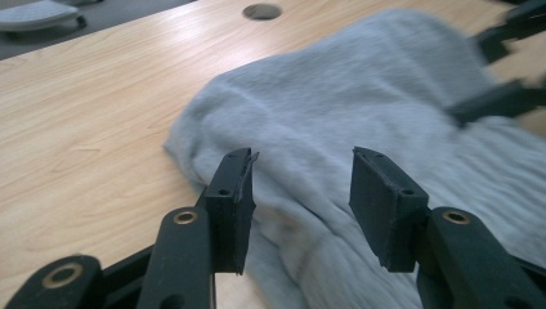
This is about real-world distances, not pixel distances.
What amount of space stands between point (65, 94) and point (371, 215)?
0.279 meters

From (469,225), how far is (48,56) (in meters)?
0.377

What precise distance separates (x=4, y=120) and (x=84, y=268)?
25.2 centimetres

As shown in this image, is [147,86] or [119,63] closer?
[147,86]

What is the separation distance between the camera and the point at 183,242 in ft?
0.198

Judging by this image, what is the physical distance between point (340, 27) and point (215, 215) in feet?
1.018

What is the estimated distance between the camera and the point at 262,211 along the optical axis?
157 millimetres

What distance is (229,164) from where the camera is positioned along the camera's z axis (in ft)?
0.294

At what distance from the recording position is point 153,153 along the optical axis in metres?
0.202

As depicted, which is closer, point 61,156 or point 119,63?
point 61,156

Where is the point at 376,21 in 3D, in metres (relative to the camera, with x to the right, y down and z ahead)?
(0.079, -0.103, 0.214)

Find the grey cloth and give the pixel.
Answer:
(359, 110)

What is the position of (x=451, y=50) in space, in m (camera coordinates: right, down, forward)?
(0.126, -0.073, 0.196)

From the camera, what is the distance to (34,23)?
140.5 cm

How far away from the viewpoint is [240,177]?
8.2 cm

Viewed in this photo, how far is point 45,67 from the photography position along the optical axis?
0.898 ft

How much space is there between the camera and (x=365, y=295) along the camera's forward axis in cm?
11.3

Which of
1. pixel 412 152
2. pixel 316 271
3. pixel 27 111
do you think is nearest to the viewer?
pixel 316 271
